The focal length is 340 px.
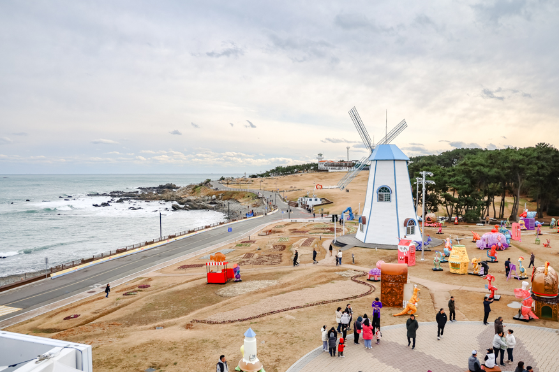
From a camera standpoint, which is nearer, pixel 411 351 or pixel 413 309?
pixel 411 351

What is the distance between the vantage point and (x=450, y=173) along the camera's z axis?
58832 millimetres

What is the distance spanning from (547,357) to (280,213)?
213 ft

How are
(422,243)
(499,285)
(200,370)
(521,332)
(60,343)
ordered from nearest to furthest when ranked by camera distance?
(60,343)
(200,370)
(521,332)
(499,285)
(422,243)

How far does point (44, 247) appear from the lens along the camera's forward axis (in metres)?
55.8

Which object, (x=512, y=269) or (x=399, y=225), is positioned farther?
(x=399, y=225)

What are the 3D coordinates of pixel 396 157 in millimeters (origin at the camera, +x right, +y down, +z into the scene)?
(12774, -3138, 36908)

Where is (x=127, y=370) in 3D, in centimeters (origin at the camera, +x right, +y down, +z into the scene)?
(-606, 738, 1366)

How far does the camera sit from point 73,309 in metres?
25.3

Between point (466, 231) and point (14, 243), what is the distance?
7355 centimetres

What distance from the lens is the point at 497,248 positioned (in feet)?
110

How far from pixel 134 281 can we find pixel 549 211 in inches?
2772

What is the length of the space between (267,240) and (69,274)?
76.6 ft

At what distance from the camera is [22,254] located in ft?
169

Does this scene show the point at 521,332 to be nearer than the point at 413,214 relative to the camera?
Yes

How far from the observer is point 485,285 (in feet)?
74.3

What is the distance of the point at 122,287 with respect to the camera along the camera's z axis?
30.0 meters

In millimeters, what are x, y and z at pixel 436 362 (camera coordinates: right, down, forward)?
(6228, 7013, 13356)

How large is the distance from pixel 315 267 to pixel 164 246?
25900mm

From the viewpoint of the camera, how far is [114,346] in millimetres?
16370

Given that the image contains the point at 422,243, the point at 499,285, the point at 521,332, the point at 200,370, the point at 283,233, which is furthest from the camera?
the point at 283,233

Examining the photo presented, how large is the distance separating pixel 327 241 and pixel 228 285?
18979 mm

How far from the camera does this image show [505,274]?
85.6 ft
